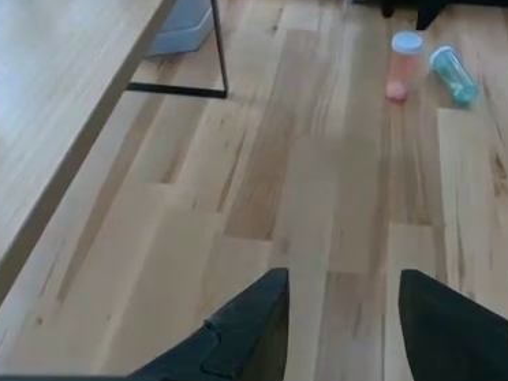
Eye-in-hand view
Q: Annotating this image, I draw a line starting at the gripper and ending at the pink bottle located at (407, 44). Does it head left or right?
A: right
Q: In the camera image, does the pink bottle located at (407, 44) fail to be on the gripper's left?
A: yes
